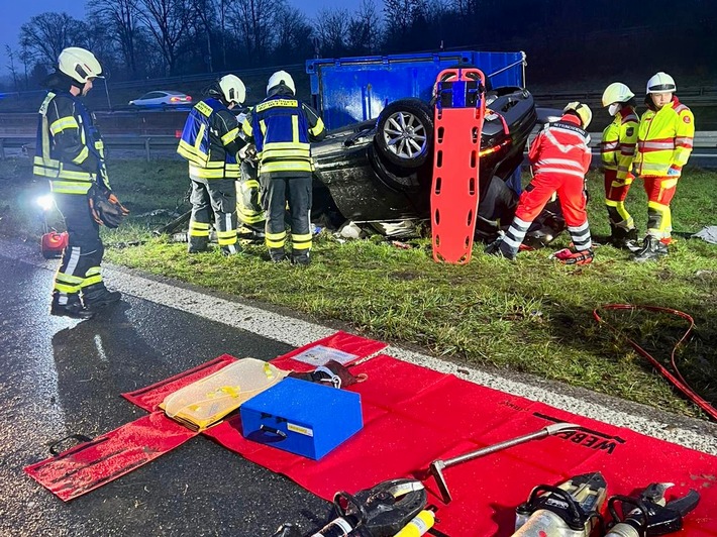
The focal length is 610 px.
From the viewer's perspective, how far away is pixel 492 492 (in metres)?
2.54

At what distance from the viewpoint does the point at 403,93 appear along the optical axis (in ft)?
28.4

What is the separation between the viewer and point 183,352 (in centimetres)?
428

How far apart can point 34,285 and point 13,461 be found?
3.58m

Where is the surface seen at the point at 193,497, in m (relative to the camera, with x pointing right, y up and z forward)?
(-0.73, -1.00, 2.69)

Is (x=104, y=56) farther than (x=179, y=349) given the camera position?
Yes

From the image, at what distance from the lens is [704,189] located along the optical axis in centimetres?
940

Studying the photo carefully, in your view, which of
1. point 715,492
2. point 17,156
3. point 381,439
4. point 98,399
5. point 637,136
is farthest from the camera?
point 17,156

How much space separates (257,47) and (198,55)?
6.23m

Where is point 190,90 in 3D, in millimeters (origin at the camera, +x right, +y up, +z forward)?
(-11138, 11807, 40562)

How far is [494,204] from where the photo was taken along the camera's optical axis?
6.72 metres

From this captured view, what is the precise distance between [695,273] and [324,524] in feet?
14.5

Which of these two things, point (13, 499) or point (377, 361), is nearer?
point (13, 499)

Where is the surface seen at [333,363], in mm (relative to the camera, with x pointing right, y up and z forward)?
(-146, -561, 3602)

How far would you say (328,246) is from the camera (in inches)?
271

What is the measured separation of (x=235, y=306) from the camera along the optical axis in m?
5.16

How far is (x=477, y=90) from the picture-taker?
588cm

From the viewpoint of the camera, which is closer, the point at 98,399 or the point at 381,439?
the point at 381,439

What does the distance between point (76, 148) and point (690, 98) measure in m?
18.3

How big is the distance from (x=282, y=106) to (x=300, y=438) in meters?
3.99

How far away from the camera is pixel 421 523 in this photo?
7.36 feet

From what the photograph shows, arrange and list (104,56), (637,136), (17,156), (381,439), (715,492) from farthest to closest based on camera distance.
(104,56) > (17,156) > (637,136) > (381,439) > (715,492)

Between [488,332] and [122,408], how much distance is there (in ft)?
7.86
